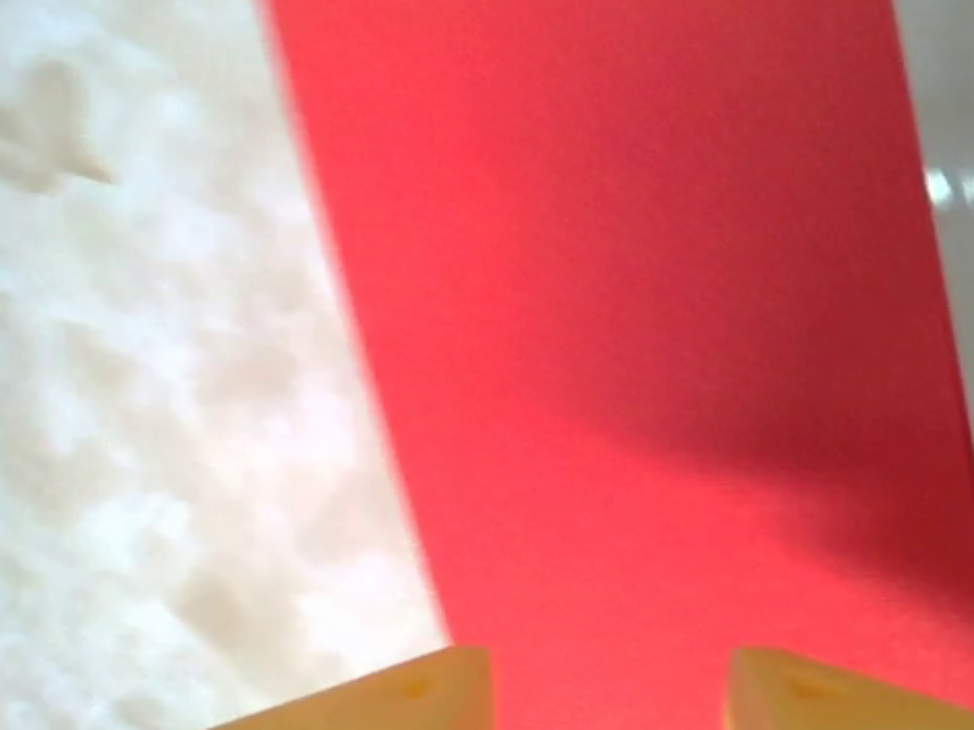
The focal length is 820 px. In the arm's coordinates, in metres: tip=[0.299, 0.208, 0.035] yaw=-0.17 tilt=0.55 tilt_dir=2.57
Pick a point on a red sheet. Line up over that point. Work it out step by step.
Red sheet: pixel (604, 106)
Spot straight below the gripper: (712, 574)
Gap right in the picture: about -0.016 m
Gap up in the picture: about 0.065 m
Picture right, in the arm's axes = (cos(yaw), sin(yaw)) = (cos(-0.17), sin(-0.17)) = (0.986, -0.169)
Picture up, in the arm's axes = (-sin(yaw), cos(yaw)) = (0.169, 0.986)
Move = gap right * picture right + gap up * picture up = -0.016 * (0.986, -0.169) + 0.065 * (0.169, 0.986) = (-0.005, 0.067) m
Target = tip + move = (0.299, 0.208) + (-0.005, 0.067) = (0.294, 0.275) m
Length of the move = sqrt((-0.005)^2 + 0.067^2) = 0.067 m
Lined up already (within 0.02 m)? 0.067 >= 0.02, so no
